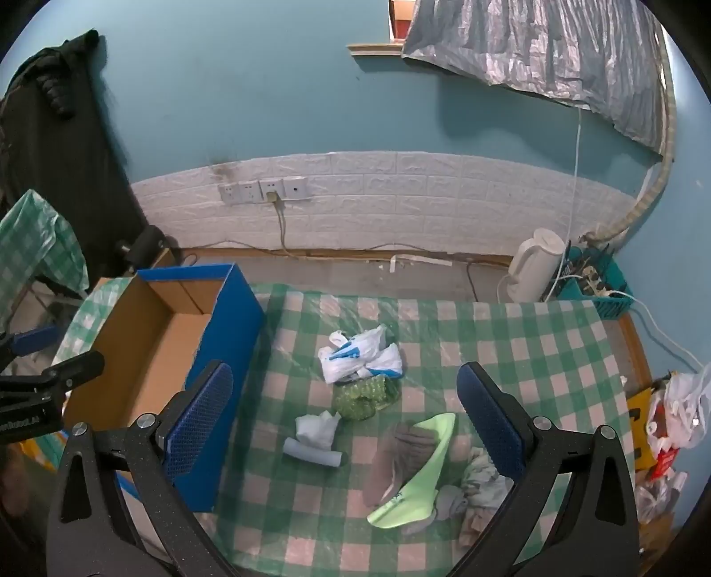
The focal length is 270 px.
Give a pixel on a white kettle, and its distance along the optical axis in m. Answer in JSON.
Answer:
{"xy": [533, 266], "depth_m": 0.700}

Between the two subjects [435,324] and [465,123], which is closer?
[435,324]

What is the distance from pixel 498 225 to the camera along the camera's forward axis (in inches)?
32.53

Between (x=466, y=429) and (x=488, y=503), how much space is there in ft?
0.363

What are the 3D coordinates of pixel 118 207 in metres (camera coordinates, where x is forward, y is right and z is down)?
(0.847, -0.968, -0.343)

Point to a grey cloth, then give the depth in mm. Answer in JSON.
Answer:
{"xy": [480, 484], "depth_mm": 207}

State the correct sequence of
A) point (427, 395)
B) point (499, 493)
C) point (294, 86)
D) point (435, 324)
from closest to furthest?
point (499, 493)
point (427, 395)
point (435, 324)
point (294, 86)

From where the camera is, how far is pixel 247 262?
1.074 meters

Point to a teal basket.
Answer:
[596,289]

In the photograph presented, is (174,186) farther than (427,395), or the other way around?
(174,186)

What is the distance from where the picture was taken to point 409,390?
33.6cm

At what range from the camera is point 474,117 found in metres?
0.583

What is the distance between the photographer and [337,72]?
556mm

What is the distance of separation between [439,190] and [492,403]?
82.3 centimetres

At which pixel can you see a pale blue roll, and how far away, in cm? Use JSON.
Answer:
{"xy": [313, 455], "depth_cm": 26.9}

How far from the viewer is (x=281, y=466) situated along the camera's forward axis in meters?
0.265

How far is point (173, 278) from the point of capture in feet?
1.217

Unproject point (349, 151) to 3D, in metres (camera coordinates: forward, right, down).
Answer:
(0.736, 0.015, -0.400)

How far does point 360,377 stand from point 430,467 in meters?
0.148

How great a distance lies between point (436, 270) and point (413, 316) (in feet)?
2.034

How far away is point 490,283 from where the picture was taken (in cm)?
89.5

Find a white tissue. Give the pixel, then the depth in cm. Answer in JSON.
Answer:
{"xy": [318, 428], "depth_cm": 28.3}
